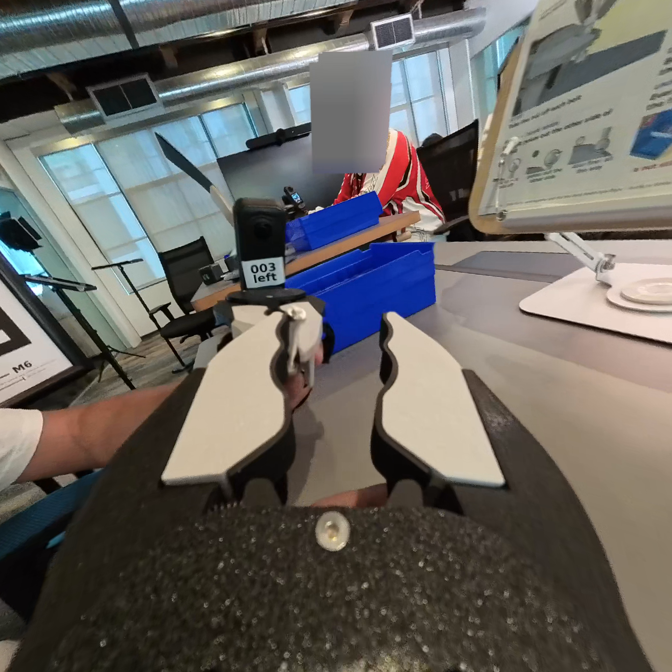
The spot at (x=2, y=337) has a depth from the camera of forty-eight centimetres.
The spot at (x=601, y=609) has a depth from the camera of four centimetres.
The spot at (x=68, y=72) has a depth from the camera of three hundred seven centimetres.
